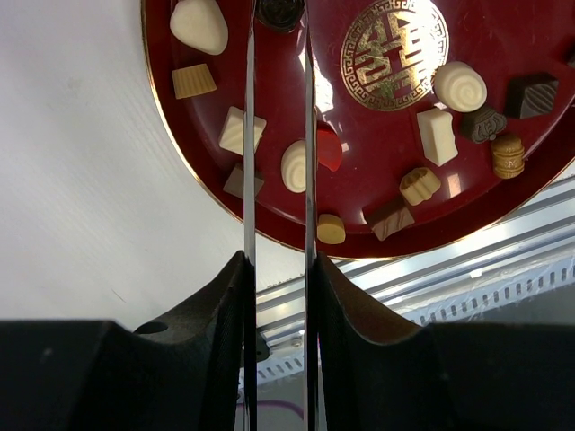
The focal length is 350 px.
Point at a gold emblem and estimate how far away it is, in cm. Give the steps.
Location: (396, 45)
Opposite edges: (341, 55), (446, 55)
Span in the image = 446 - 341 = 105 px
Real span ≈ 6.9 cm
Distance from the camera = focal length * real span / span in the image = 350 * 6.9 / 105 = 23.0 cm
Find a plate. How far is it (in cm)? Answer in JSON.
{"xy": [509, 39], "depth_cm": 22.4}
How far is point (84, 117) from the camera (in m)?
0.236
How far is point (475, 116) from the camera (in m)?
0.239
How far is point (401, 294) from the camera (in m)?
0.349
